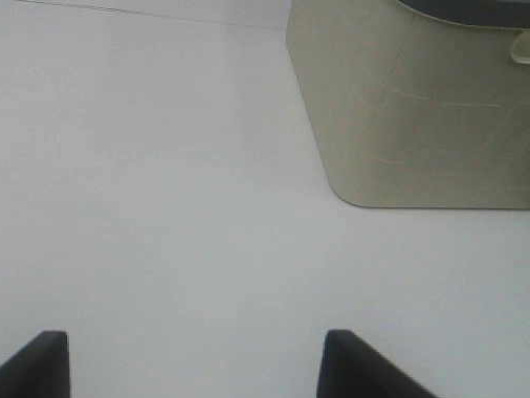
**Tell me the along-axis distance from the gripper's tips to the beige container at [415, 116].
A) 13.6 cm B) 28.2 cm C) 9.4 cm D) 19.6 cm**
B

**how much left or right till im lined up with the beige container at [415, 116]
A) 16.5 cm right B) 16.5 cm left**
A

